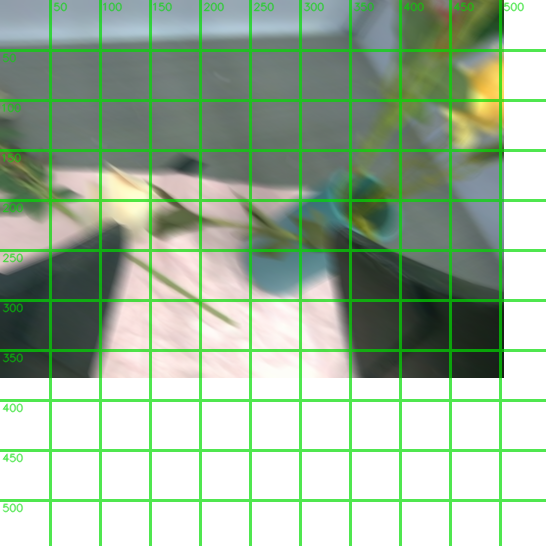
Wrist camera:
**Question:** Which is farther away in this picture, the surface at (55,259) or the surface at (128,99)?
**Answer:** the surface at (128,99)

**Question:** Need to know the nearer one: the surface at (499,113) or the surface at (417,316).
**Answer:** the surface at (417,316)

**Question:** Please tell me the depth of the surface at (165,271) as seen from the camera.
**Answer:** 43.9 cm

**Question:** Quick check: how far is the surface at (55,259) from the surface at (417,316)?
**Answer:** 9.8 cm

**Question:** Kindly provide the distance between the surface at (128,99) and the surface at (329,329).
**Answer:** 46.7 cm

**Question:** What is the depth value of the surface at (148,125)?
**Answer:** 53.5 cm

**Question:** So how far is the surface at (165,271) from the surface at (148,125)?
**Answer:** 23.7 cm

